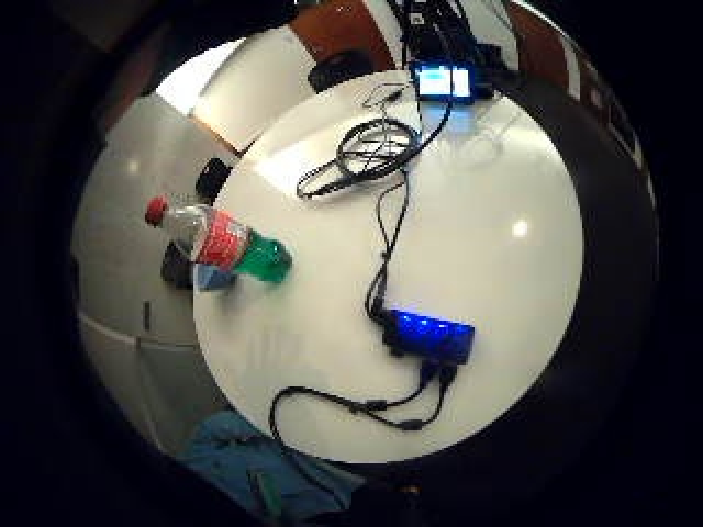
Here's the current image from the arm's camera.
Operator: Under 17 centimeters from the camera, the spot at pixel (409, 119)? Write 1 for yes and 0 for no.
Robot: 0
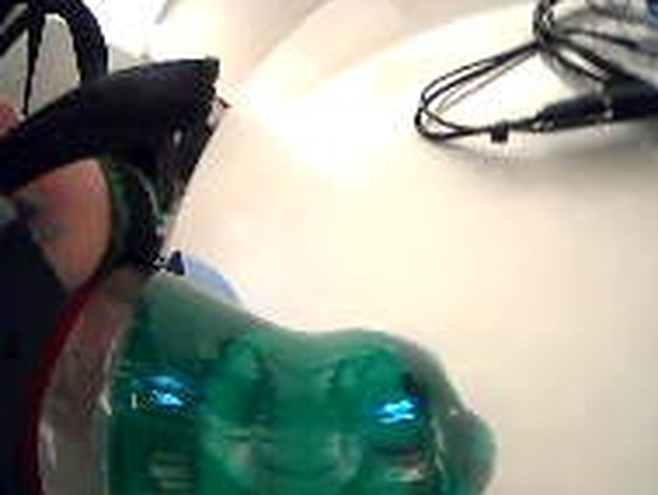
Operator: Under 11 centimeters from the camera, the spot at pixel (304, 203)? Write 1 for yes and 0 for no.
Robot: 0
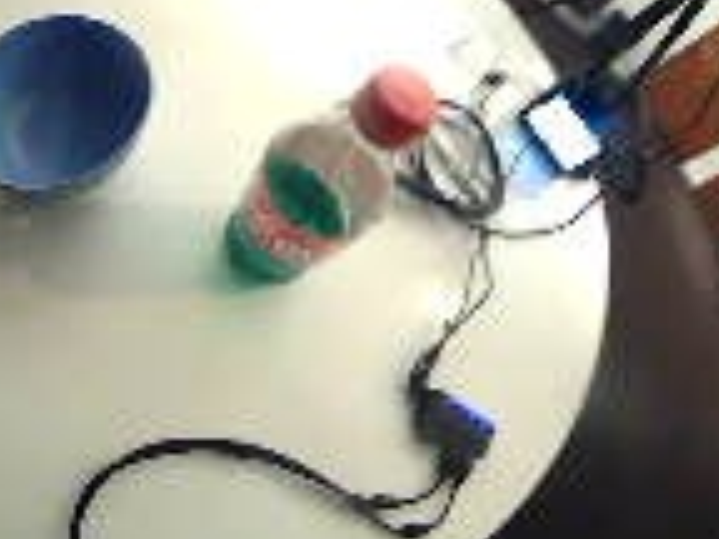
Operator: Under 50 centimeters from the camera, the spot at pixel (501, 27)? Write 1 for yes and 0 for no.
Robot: 0
